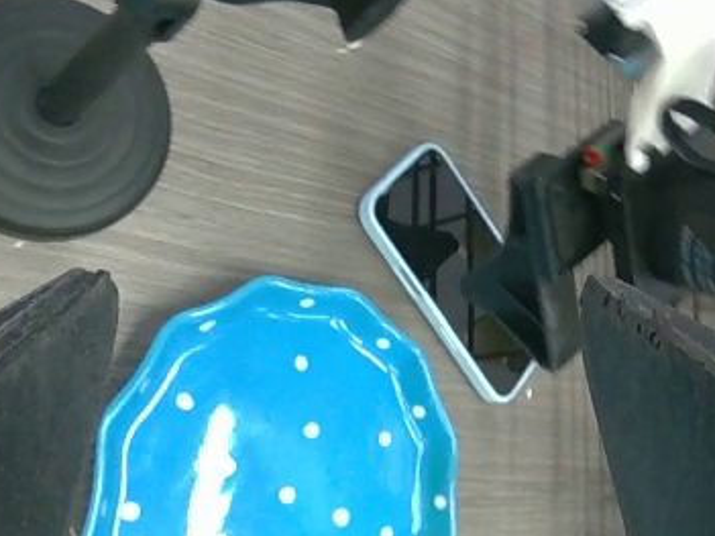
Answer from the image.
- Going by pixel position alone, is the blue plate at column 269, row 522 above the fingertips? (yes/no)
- no
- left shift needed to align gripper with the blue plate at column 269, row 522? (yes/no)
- yes
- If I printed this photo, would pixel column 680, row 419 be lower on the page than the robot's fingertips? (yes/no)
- yes
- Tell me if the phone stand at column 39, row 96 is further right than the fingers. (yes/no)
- no
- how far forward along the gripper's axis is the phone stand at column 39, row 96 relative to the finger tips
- around 16 centimeters
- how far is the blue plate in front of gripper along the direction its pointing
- around 3 centimeters
